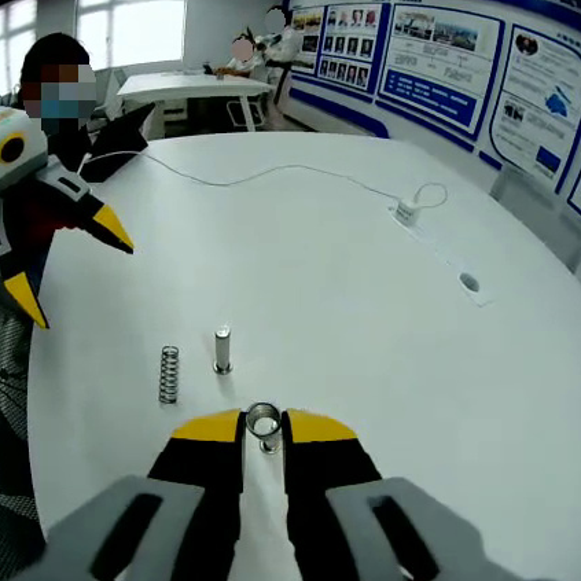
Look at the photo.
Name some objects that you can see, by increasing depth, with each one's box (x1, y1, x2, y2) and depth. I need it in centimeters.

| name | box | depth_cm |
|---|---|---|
| metal spring | [158, 346, 179, 404] | 22.3 |
| white power adapter | [394, 199, 422, 227] | 46.0 |
| white table | [118, 73, 272, 132] | 169.5 |

